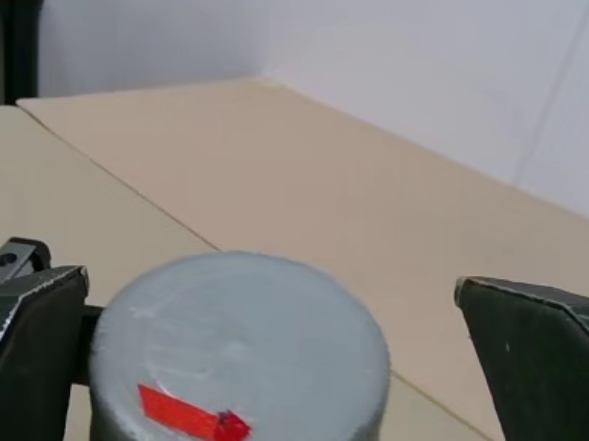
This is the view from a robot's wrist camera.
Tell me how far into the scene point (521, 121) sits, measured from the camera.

70.0 centimetres or so.

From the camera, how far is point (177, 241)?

Depth: 43.3 centimetres.

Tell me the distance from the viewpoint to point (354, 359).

The camera is 10.1 centimetres from point (354, 359).

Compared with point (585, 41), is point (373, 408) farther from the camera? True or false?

False

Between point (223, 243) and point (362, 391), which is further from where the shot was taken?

The more distant is point (223, 243).

